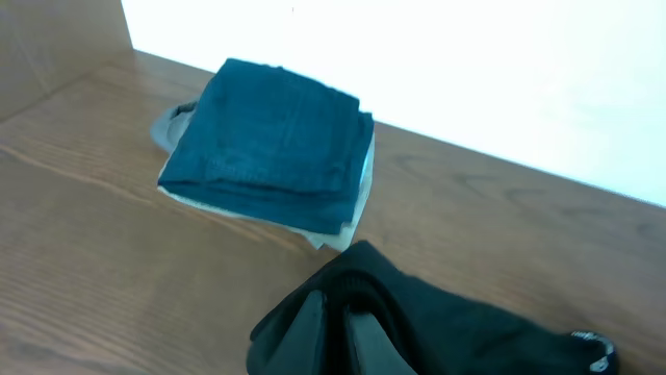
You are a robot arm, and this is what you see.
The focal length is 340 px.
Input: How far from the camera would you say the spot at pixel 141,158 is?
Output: 509 millimetres
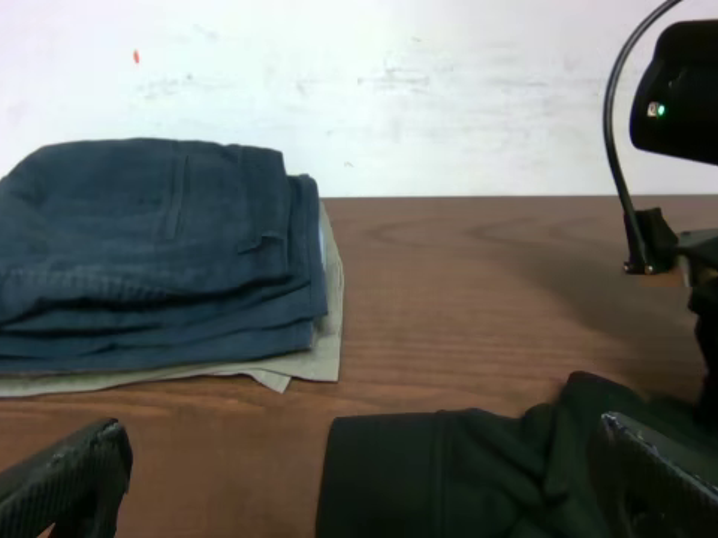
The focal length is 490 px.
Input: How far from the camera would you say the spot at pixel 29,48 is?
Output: 513 millimetres
